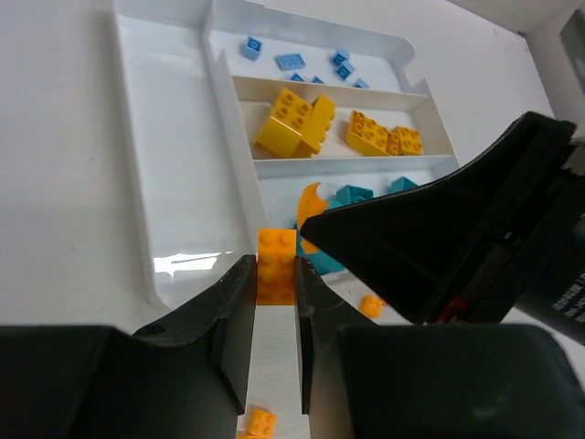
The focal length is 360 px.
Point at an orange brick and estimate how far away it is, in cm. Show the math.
Pixel: (277, 242)
Opposite edges: (275, 304), (277, 230)
Span in the image = √((277 − 275)² + (304 − 230)²) = 74 px
Physical span ≈ 3.1 cm
Distance = focal length × physical span ÷ span in the image = 360 × 3.1 ÷ 74 = 15.1 cm
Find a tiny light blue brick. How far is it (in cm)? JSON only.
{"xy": [345, 69], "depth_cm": 40.3}
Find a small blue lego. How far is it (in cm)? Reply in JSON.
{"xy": [291, 61], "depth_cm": 37.6}
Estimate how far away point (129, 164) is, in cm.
27.1
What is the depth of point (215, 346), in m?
0.067
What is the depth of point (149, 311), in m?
0.248
